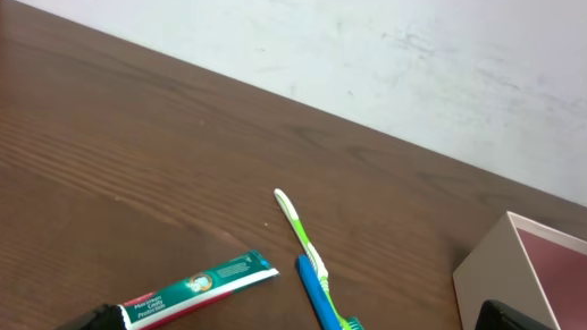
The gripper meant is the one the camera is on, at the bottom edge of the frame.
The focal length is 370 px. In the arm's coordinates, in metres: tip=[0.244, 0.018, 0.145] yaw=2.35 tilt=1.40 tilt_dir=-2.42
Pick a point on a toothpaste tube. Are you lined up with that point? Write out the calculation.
Toothpaste tube: at (167, 304)
Going straight down, the gripper lands: below the image
Offset right in the image ≈ -0.039 m
Offset up in the image ≈ 0.091 m
Image right, in the arm's axes = (cos(yaw), sin(yaw)) = (cos(2.35), sin(2.35)) = (-0.703, 0.711)
Image up, in the arm's axes = (-sin(yaw), cos(yaw)) = (-0.711, -0.703)
Move = offset right × image right + offset up × image up = -0.039 × (-0.703, 0.711) + 0.091 × (-0.711, -0.703) = (-0.037, -0.092) m
Goal = tip + move = (0.244, 0.018) + (-0.037, -0.092) = (0.207, -0.074) m
Length of the move = √((-0.037)² + (-0.092)²) = 0.099 m
Lined up (within 0.02 m)? 0.099 ≥ 0.02, so no
